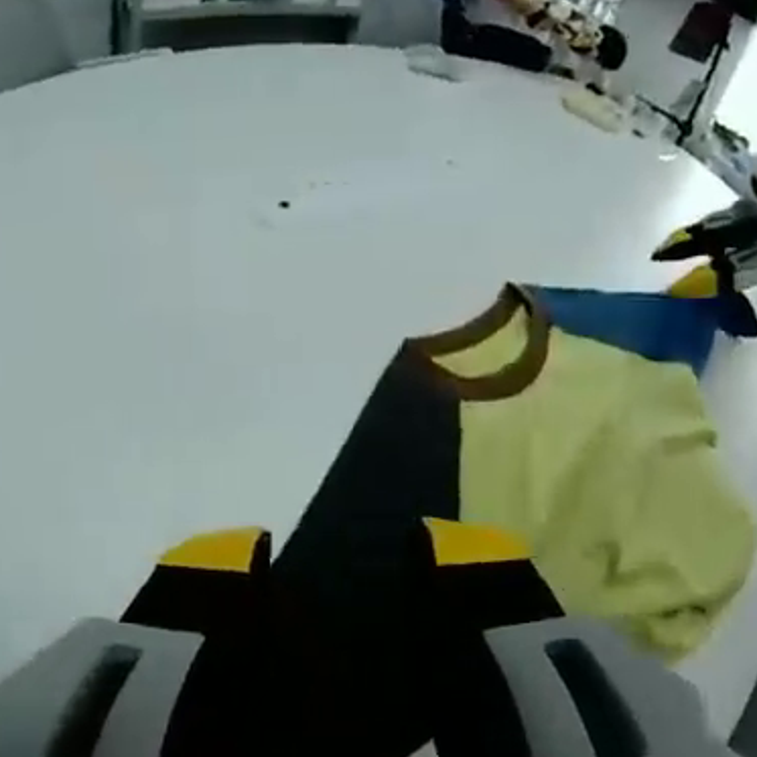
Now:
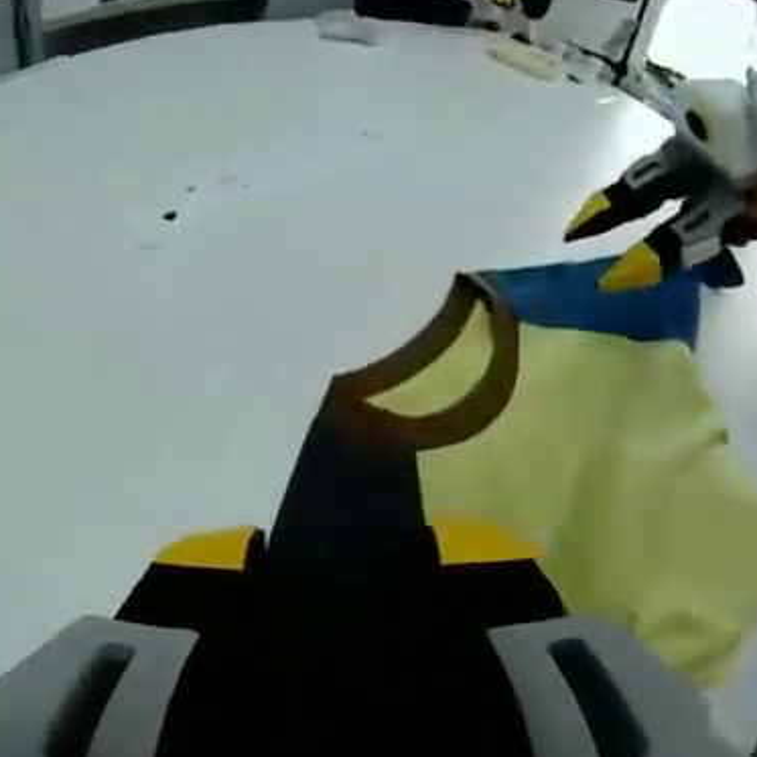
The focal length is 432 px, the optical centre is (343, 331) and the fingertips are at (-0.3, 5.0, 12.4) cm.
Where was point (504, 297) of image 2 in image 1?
[541, 306]
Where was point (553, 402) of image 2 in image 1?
[569, 387]
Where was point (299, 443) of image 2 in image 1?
[373, 382]
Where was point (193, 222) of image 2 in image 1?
[289, 218]
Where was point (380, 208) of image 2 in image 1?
[452, 226]
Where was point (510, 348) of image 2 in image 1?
[541, 342]
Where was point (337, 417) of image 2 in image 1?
[407, 366]
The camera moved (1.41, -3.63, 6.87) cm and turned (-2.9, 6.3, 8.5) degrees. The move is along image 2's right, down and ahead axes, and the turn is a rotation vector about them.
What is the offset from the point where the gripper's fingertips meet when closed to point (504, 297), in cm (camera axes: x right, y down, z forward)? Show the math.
In image 1: (541, 306)
Lens distortion: too large to triangulate
Depth: about 26.7 cm
Right of the camera: about 10.5 cm
Down from the camera: about -2.2 cm
From the fingertips = (right, down, depth) - fingertips = (10.5, -2.2, 26.7) - (-0.3, 5.0, 12.4) = (10.8, -7.2, 14.3) cm
Would closing now pinch that exact spot? no
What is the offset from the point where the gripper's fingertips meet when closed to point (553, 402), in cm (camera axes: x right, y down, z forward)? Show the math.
In image 1: (569, 387)
Lens distortion: too large to triangulate
Depth: about 22.0 cm
Right of the camera: about 11.8 cm
Down from the camera: about 4.0 cm
From the fingertips = (right, down, depth) - fingertips = (11.8, 4.0, 22.0) - (-0.3, 5.0, 12.4) = (12.1, -1.0, 9.6) cm
Would closing now pinch that exact spot? no
